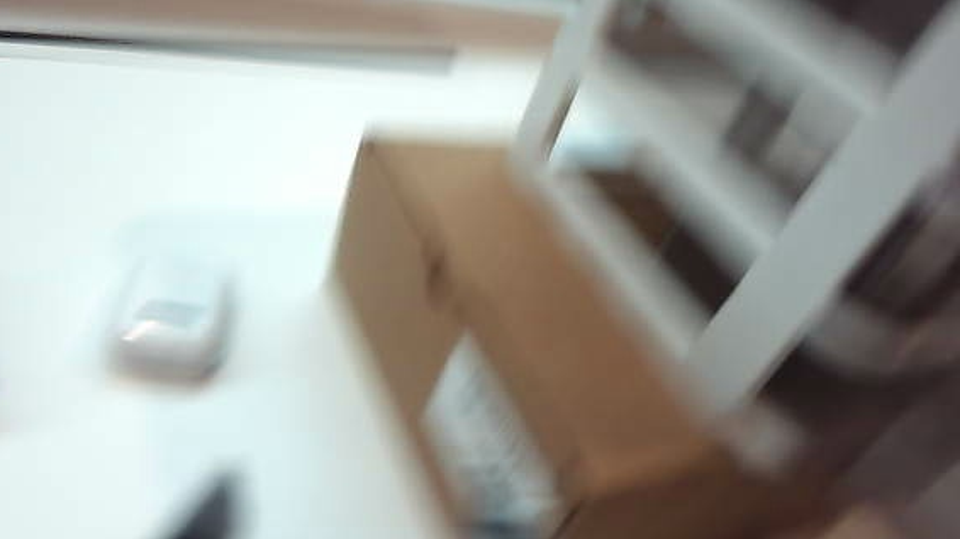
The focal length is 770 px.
TCP lateral offset to the box at <468, 294> (centimetres): right by 2
distance from camera to the box at <468, 294> (centimetres): 25
